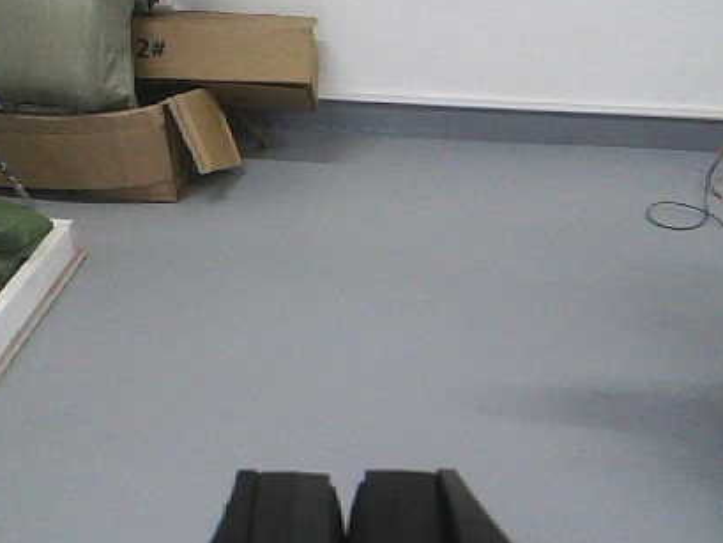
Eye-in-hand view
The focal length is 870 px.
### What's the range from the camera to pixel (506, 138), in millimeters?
2777 millimeters.

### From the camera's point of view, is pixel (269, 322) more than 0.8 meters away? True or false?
True.

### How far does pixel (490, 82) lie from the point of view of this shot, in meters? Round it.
2.69 meters.

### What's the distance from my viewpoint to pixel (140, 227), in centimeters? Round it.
222 centimeters.

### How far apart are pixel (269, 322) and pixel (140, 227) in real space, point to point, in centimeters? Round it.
56 centimeters.

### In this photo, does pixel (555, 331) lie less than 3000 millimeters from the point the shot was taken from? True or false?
True.

